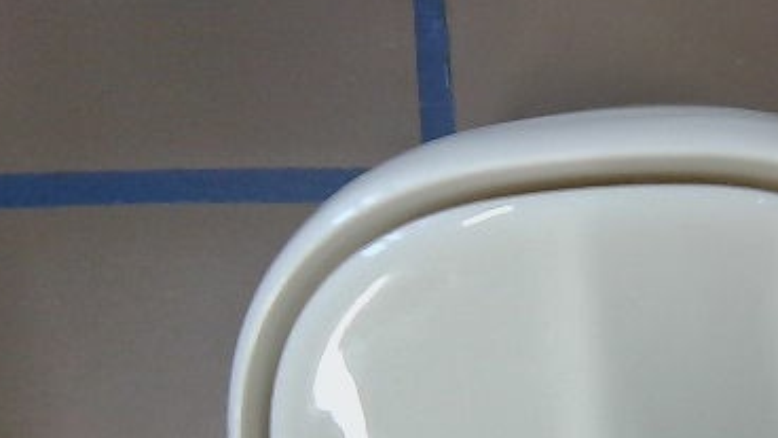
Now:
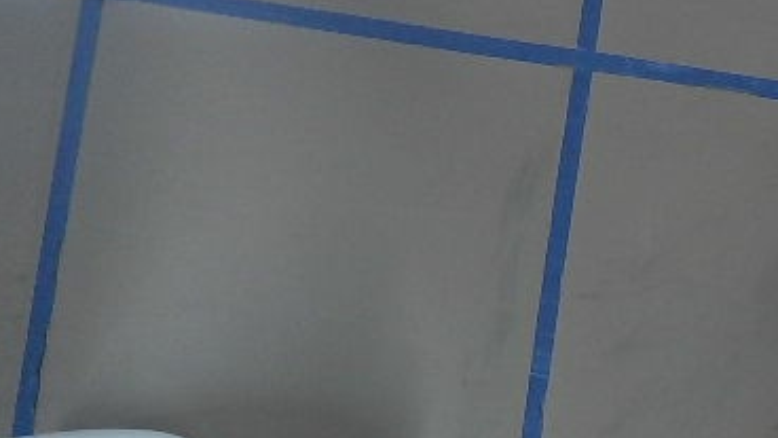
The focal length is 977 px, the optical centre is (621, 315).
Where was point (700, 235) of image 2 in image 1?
out of view
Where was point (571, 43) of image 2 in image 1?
out of view
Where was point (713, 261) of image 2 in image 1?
out of view
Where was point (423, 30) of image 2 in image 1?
out of view
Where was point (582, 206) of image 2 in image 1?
out of view
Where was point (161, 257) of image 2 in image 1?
out of view
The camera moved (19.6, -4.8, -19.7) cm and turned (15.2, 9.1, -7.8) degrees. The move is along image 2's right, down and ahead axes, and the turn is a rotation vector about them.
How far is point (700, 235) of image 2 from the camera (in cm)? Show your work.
Match in image 1: out of view, so can't triangulate
Depth ≈ 49.6 cm
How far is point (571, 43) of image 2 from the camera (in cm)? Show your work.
Match in image 1: out of view, so can't triangulate
Depth ≈ 49.2 cm
